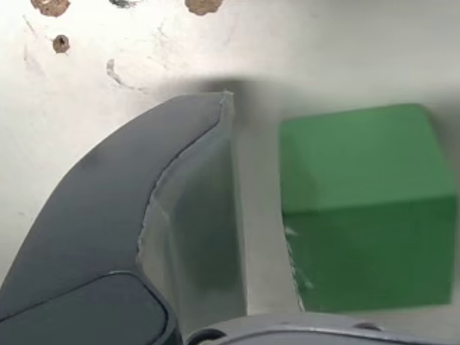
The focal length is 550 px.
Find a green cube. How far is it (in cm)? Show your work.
Pixel: (368, 208)
Edge pixels: (283, 215), (457, 202)
Span in the image = √((457 − 283)² + (215 − 202)²) = 174 px
True span ≈ 3.8 cm
Distance = focal length × true span / span in the image = 550 × 3.8 / 174 = 12.0 cm
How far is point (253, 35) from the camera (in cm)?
14.2
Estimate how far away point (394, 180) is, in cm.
12.6
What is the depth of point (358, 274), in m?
0.130
